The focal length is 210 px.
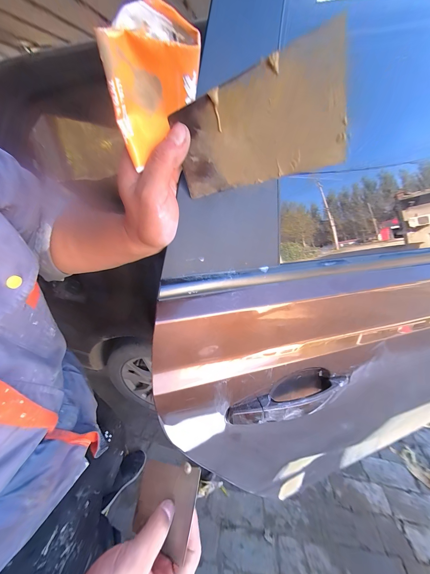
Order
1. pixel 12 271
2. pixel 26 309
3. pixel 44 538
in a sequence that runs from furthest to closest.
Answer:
pixel 44 538 → pixel 26 309 → pixel 12 271

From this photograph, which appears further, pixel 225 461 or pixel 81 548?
pixel 81 548

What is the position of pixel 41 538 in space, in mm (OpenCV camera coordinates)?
(-303, 437, 360)

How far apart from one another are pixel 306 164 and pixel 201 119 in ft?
0.289

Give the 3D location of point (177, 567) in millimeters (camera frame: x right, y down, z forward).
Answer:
(-38, 279, 206)

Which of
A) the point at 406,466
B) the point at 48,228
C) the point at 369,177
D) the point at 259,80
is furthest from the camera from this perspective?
the point at 369,177

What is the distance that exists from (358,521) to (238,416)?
44.50 inches

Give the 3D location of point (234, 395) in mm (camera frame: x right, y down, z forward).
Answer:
(28, 158, 301)

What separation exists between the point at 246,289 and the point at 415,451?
1.512 m

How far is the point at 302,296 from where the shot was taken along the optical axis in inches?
11.81

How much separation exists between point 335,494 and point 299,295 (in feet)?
3.962

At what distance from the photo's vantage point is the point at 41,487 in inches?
12.17

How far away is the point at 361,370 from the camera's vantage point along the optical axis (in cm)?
36.0

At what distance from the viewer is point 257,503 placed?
93.1 centimetres

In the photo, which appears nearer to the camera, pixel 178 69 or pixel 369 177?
pixel 178 69

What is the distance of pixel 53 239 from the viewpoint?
0.944 feet

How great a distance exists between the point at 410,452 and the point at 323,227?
4.373 ft

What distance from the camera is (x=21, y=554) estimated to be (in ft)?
1.100

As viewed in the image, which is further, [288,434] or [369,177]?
[369,177]

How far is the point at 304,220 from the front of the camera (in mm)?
1295

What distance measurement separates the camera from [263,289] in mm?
289

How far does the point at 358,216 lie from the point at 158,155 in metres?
1.711

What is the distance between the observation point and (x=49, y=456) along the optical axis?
0.323 meters
